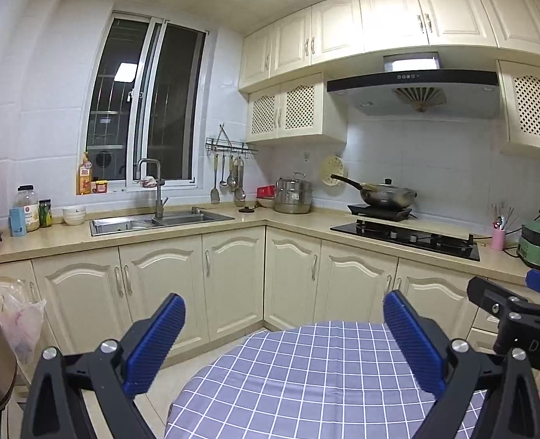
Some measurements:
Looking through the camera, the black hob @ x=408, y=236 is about 99 cm away.
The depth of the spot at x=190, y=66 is 160 cm.
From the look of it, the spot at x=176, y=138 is 168 cm from the camera.
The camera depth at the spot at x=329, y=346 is 45 cm.
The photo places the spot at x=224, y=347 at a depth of 138 cm.
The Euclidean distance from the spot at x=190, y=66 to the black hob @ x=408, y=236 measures 192 cm.
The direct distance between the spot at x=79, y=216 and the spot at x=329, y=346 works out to 140 cm.
